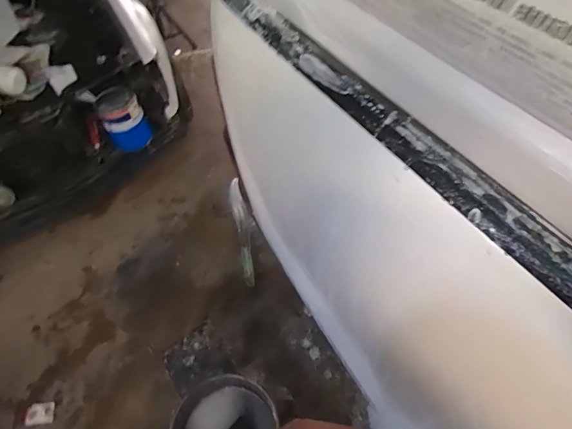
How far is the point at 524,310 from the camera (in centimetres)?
31.0

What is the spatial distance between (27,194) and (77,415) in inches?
35.73

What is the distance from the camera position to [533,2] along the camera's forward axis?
0.226 metres

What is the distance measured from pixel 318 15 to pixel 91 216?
7.153 ft

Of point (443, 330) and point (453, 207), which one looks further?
point (443, 330)

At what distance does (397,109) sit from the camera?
0.345 meters

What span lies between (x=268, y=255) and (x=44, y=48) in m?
1.289

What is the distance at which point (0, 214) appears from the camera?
5.211 ft

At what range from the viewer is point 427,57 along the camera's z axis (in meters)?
0.308

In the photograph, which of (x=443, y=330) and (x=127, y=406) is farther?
(x=127, y=406)

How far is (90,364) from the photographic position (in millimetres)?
1657

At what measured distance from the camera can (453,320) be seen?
0.360 metres

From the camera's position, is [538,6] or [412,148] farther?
[412,148]

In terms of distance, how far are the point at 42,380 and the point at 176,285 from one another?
0.651m

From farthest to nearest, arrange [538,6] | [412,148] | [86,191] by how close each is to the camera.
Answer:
[86,191] > [412,148] > [538,6]

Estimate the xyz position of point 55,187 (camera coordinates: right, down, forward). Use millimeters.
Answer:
(-964, -115, 1660)

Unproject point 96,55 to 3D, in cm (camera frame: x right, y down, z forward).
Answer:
(-80.4, -67.3, 168.1)

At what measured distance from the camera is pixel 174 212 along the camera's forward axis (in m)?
2.076

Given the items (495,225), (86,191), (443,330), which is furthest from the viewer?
(86,191)

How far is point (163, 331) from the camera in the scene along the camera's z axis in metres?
1.700

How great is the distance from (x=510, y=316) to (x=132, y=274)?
1.886 m

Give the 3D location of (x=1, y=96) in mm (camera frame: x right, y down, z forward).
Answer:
(-1069, -444, 1491)

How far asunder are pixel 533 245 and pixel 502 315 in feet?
0.272
